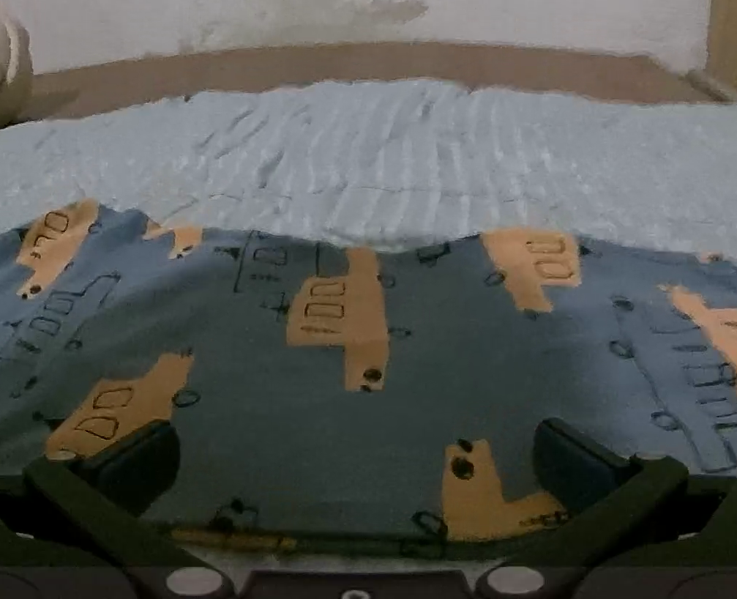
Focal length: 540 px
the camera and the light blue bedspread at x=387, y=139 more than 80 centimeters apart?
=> no
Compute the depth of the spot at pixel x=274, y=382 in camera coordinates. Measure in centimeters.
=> 20.0 centimeters
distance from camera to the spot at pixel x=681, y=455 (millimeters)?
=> 150 millimeters
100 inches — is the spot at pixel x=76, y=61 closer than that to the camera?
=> yes
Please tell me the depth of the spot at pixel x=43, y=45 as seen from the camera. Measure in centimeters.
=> 143.3 centimeters
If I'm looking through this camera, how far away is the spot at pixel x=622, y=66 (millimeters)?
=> 1032 millimeters
